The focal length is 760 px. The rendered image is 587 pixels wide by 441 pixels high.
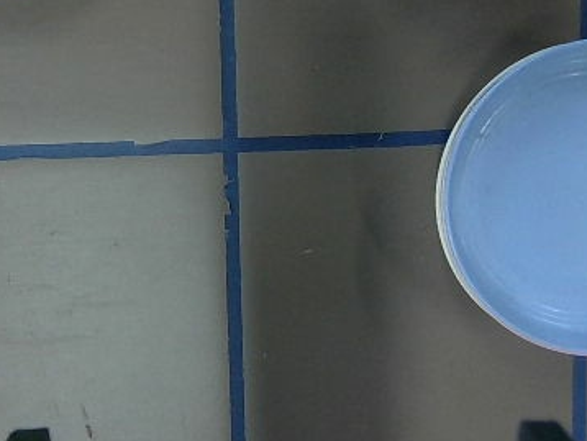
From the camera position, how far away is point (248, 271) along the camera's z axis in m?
0.520

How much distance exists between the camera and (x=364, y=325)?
0.536m

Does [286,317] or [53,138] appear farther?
[286,317]

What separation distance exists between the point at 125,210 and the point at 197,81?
9.9 centimetres

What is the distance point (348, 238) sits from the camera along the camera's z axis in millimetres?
526

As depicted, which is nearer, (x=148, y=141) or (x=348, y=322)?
(x=148, y=141)

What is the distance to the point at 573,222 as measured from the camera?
532mm

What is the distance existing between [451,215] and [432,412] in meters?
0.144

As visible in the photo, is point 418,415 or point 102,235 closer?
point 102,235

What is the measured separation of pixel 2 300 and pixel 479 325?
0.327 m

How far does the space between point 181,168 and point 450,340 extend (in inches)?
8.69

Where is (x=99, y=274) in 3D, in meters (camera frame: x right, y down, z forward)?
(-0.131, 0.037, 0.507)

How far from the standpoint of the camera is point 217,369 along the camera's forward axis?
0.528 m

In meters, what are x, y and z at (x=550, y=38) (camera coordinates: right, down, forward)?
(0.171, -0.122, 0.521)

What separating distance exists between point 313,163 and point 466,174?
10.0 centimetres

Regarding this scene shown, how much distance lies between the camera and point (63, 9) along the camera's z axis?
1.567ft

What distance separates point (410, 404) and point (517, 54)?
25.0 centimetres

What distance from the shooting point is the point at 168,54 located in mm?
491

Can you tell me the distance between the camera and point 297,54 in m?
0.502

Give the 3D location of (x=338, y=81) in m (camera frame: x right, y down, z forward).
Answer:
(0.030, -0.093, 0.508)

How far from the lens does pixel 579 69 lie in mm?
504
